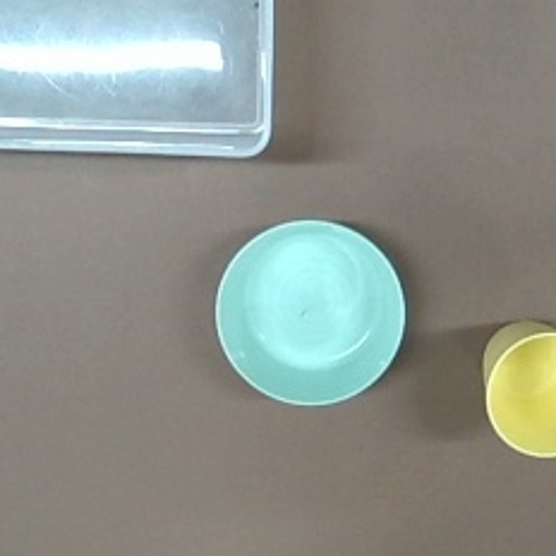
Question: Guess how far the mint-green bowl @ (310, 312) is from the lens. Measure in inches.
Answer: I'd estimate 24.9in.

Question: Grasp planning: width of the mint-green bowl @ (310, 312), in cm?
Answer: Roughly 12.5cm.

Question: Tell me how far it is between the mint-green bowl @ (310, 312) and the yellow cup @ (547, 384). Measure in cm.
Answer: Around 16.5cm, point to point.

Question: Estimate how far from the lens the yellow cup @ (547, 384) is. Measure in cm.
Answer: Estimated at 60.5cm.

